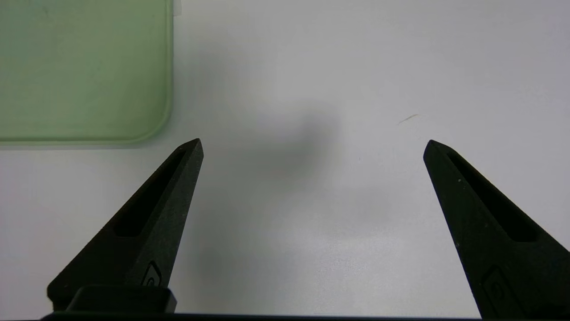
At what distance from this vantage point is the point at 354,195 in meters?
0.240

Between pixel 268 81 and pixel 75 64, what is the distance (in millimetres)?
163

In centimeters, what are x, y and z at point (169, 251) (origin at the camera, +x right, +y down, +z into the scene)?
(-3.5, 2.6, 8.5)

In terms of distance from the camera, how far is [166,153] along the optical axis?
0.240 meters

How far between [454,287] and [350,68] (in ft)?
0.665

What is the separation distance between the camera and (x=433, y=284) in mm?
238

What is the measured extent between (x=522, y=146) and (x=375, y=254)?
15.5cm

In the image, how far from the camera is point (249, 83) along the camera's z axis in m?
0.243

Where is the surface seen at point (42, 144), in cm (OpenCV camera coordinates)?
(-20.3, -1.5, 23.7)

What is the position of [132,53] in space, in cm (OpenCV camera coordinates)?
(-13.0, -9.1, 24.1)

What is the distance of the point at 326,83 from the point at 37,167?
25.2 cm

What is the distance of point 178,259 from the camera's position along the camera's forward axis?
0.237 metres

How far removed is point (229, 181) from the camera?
240 mm

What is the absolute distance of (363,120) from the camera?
0.243 meters

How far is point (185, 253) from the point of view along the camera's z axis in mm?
238

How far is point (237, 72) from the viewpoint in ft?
0.797

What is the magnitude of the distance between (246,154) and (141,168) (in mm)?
88

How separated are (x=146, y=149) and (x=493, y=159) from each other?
0.959 ft
